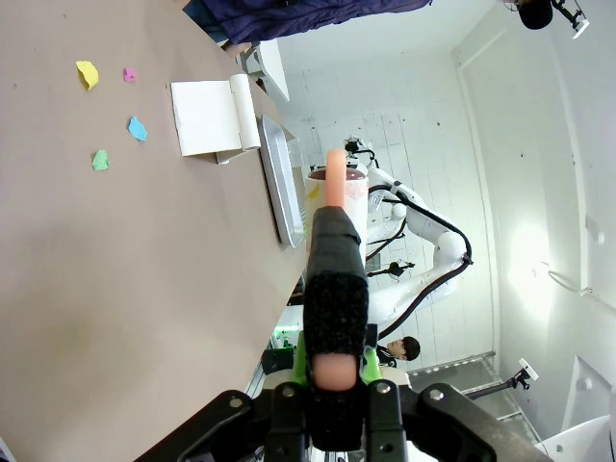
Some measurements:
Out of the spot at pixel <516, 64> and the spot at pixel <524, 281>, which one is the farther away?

the spot at pixel <524, 281>

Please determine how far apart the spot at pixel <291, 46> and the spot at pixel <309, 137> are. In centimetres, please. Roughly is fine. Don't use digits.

one hundred ten centimetres

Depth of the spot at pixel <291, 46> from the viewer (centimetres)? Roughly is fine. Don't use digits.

three hundred thirty-eight centimetres

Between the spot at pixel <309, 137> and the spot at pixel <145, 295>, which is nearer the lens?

the spot at pixel <145, 295>

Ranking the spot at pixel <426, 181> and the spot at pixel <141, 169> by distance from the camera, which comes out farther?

the spot at pixel <426, 181>

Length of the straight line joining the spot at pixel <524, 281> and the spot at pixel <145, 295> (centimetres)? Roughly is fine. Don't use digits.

three hundred fifty-six centimetres

